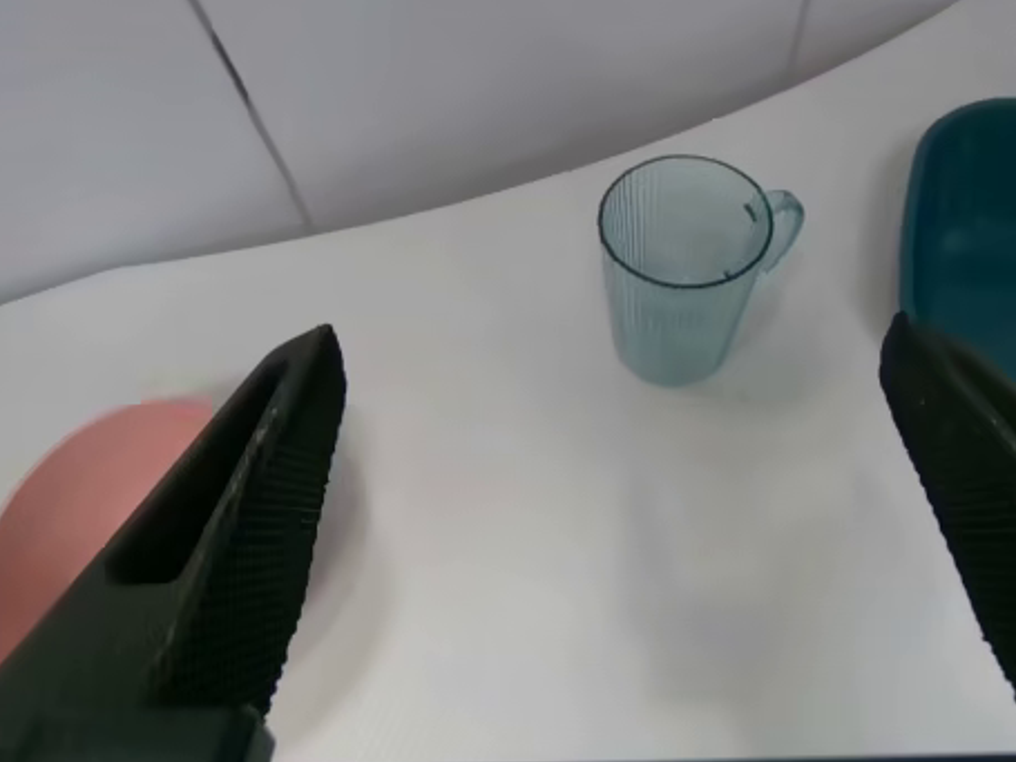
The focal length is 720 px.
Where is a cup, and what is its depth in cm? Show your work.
Location: (695, 229)
Edge pixels: (619, 353), (730, 165)
Size in pixels = sqrt((730 - 619)**2 + (353 - 165)**2) = 218 px
Physical size ~ 11.8 cm
Distance from the camera = focal length * physical size / size in pixels = 720 * 11.8 / 218 = 39.0 cm
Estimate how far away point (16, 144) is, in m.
0.42
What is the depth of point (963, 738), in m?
0.33
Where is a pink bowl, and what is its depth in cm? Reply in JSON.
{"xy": [90, 481], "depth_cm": 37.2}
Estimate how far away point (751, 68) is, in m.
0.57
